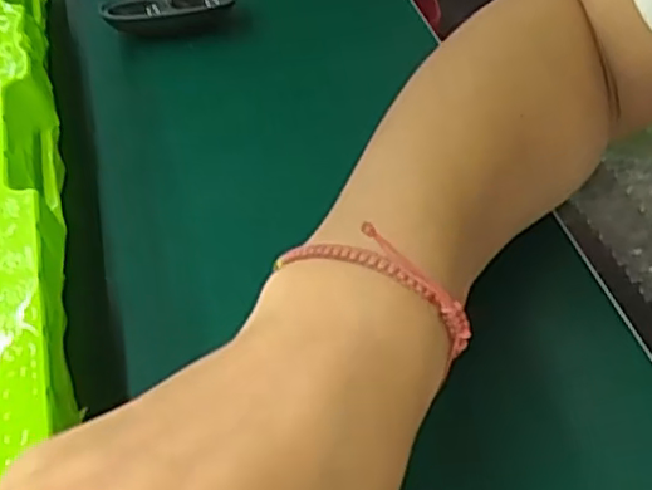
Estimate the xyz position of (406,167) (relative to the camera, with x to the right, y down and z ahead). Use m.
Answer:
(0.024, -0.023, 0.231)

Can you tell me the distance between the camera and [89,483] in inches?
5.65

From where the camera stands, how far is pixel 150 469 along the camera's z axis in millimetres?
145

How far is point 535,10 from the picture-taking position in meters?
0.295

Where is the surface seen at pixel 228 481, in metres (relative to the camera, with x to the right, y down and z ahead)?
(-0.018, 0.044, 0.143)

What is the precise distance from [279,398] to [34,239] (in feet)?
0.373

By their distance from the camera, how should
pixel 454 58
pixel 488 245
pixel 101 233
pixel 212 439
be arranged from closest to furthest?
pixel 212 439 → pixel 488 245 → pixel 454 58 → pixel 101 233

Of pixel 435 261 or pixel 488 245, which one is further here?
pixel 488 245

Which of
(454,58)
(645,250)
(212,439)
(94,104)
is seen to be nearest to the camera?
(212,439)

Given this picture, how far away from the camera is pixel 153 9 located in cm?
39.2

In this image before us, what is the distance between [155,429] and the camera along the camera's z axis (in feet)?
0.506

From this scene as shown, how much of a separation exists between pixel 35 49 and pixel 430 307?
217 mm

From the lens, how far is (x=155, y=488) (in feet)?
0.461

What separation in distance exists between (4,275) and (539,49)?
0.191 meters

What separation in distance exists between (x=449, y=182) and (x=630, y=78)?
0.380ft

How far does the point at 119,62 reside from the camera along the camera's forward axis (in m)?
0.383

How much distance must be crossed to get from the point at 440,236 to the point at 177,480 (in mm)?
98

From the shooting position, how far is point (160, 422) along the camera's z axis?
0.511ft

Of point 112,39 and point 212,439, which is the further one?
point 112,39

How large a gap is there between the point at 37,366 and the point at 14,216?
0.057 m

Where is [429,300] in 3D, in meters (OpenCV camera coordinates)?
(0.025, 0.013, 0.188)

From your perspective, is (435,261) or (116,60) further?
(116,60)

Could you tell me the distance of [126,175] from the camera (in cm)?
32.6
